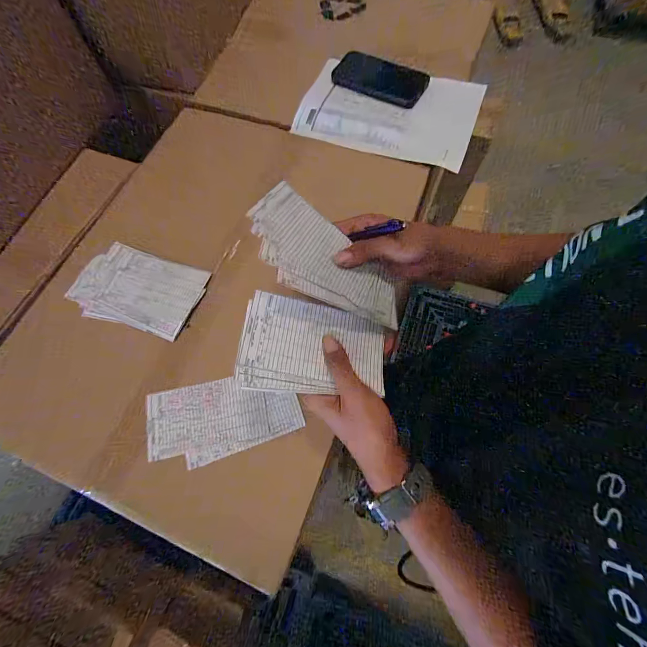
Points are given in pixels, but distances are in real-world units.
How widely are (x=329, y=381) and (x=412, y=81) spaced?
575 millimetres

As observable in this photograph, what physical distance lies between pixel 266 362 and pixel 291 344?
0.105ft

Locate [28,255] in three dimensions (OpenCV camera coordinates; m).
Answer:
(-0.475, -0.109, 0.513)

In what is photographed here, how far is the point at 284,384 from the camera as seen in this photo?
11.84 inches

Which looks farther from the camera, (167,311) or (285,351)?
(167,311)

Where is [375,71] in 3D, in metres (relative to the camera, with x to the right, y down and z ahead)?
(0.095, -0.460, 0.581)

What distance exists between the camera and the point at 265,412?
38.6 centimetres

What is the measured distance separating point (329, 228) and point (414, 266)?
0.106m

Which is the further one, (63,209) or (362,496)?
(63,209)

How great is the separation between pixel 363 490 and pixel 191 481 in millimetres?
220

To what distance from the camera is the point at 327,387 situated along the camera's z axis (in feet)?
1.019

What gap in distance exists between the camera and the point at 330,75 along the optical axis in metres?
0.583

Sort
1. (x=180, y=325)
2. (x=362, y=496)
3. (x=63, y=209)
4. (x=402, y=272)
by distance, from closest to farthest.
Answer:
(x=362, y=496) < (x=402, y=272) < (x=180, y=325) < (x=63, y=209)

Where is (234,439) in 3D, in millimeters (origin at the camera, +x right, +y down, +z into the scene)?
(-104, 137, 374)

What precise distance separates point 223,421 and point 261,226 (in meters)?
0.233

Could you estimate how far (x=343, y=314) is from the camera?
344 millimetres

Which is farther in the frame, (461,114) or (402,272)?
(461,114)

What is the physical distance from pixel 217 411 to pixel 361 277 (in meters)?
0.237

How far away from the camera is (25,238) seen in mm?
516

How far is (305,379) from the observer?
308 millimetres

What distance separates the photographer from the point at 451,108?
0.543 m

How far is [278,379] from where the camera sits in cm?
30.0

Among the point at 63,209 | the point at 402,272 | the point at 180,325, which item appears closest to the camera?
the point at 402,272
